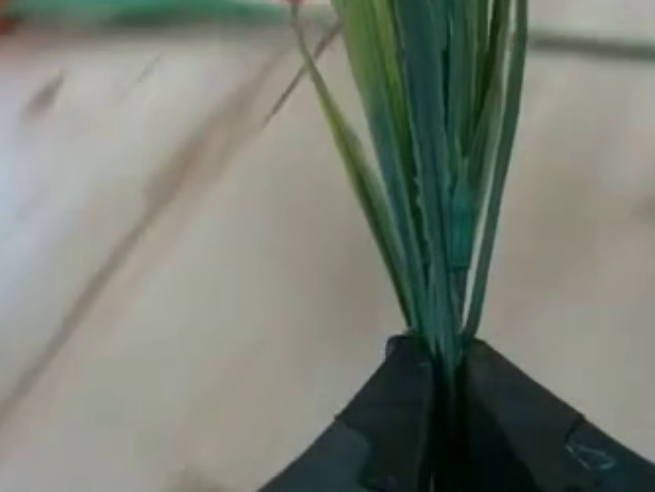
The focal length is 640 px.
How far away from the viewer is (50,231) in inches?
8.95

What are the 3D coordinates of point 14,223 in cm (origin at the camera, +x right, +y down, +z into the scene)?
(-10.8, -0.8, 23.0)

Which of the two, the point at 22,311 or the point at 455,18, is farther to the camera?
the point at 22,311

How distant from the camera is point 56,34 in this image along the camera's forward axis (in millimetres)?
271

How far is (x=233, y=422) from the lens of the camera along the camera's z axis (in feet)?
0.627

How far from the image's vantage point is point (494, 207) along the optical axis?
216 mm

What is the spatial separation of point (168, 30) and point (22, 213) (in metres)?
0.094

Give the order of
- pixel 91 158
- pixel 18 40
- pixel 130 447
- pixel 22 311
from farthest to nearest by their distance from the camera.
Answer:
pixel 18 40 > pixel 91 158 > pixel 22 311 > pixel 130 447

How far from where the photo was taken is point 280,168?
23.1 centimetres

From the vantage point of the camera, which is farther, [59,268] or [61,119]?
[61,119]

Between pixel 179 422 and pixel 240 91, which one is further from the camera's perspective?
pixel 240 91

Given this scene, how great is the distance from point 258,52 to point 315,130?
4.6cm

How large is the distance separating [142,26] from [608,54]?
189 mm

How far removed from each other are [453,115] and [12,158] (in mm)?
194

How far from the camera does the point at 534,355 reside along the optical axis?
0.192 metres

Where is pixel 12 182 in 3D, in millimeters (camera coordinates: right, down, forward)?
(-112, -23, 238)

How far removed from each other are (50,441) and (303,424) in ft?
0.246

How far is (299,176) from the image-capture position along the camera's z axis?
22.9 cm

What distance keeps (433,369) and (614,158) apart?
0.165m

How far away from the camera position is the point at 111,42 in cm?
26.7

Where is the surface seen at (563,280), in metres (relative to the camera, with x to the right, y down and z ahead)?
(0.077, 0.011, 0.202)

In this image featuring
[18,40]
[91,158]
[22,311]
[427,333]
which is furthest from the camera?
[18,40]

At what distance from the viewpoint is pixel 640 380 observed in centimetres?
18.5
